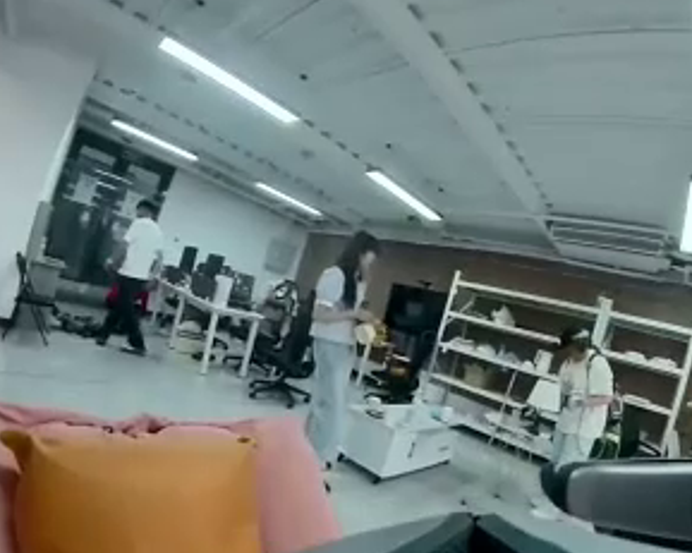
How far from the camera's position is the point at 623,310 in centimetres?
333.7

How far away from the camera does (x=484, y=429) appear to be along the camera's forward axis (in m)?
3.742

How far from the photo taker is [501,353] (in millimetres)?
3962

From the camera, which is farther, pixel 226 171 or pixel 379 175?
pixel 226 171

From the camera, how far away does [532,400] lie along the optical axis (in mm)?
1990

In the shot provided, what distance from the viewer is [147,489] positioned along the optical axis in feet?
1.518

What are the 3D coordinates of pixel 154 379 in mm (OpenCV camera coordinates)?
(-1859, 899, 3399)

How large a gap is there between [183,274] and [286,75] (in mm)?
3029

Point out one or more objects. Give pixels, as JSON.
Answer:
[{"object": "cushion", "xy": [132, 518]}]

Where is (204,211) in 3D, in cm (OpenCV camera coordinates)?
(-224.1, -103.4, 598.2)

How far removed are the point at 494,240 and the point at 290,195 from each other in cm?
317.9

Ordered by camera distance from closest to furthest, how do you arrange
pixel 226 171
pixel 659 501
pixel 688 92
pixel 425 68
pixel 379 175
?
pixel 659 501
pixel 688 92
pixel 425 68
pixel 379 175
pixel 226 171

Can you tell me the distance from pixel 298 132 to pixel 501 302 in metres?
3.235

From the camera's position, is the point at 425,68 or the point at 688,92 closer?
the point at 688,92

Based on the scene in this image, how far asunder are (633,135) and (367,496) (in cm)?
316.0

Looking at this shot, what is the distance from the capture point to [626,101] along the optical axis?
1791 millimetres

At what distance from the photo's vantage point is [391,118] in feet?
11.163

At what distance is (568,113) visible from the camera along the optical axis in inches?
87.07
